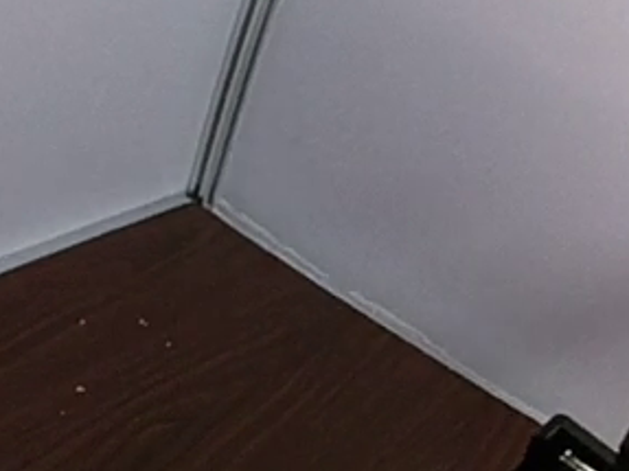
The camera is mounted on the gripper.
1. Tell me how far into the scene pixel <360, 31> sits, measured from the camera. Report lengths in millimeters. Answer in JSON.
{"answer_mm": 801}
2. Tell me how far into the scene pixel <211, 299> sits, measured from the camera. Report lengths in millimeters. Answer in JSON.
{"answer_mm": 747}
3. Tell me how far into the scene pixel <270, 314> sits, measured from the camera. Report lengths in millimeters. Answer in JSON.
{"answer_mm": 760}
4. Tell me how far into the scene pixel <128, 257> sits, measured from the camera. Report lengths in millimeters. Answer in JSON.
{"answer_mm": 765}
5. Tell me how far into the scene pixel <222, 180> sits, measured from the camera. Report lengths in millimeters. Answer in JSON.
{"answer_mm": 961}
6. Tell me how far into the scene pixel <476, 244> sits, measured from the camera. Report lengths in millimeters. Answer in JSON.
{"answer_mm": 788}
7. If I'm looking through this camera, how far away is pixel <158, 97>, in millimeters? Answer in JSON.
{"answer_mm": 802}
